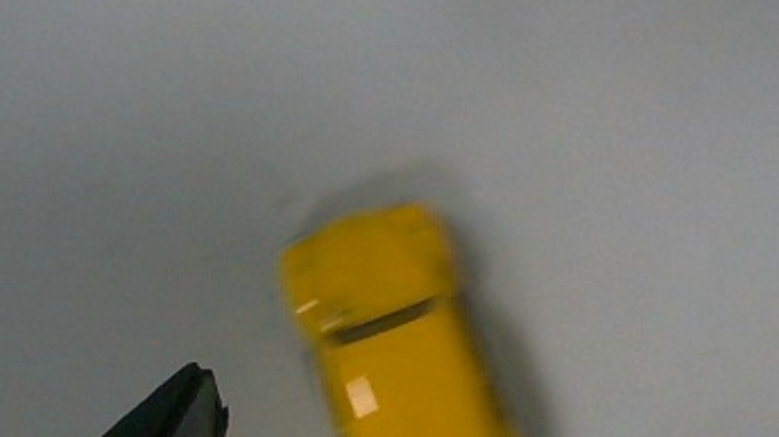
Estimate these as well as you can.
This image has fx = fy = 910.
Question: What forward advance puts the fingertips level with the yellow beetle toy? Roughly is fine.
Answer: Close to 10 cm.

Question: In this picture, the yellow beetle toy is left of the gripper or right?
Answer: Confirmed: left.

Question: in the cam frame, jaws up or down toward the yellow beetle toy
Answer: Down in the wrist-cam view.

